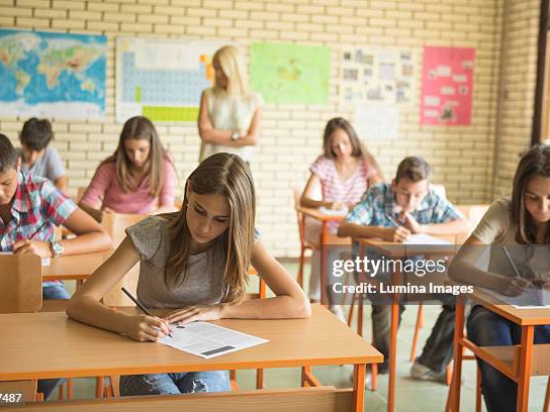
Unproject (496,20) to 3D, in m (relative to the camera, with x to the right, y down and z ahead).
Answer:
(2.28, -1.91, 8.14)

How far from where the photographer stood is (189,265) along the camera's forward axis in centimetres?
259

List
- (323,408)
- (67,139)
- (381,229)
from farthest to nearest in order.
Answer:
(67,139)
(381,229)
(323,408)

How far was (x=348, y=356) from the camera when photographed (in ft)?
7.02

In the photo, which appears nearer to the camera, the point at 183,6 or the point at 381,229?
the point at 381,229

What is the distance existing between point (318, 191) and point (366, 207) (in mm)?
1166

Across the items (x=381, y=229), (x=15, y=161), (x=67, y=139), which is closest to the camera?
(x=15, y=161)

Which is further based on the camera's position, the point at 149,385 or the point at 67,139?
the point at 67,139

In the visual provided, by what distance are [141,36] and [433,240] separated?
4.08 meters

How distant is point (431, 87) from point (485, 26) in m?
0.85

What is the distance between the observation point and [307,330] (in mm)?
2406

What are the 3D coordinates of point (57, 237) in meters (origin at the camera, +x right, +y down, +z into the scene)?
(-1.07, 0.16, 3.86)

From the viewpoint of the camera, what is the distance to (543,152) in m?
3.30

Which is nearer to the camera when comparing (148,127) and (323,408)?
(323,408)

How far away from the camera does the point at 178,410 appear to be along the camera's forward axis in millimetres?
2106

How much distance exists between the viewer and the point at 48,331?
230 centimetres

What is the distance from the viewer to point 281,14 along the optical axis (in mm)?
7533

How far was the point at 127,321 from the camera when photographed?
2.28m

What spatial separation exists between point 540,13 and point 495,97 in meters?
1.14

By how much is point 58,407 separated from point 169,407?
29cm

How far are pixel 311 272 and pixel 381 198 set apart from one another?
4.15 ft

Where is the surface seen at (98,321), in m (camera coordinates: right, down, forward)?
(-0.52, 0.34, 2.34)

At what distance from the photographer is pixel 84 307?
7.82 ft
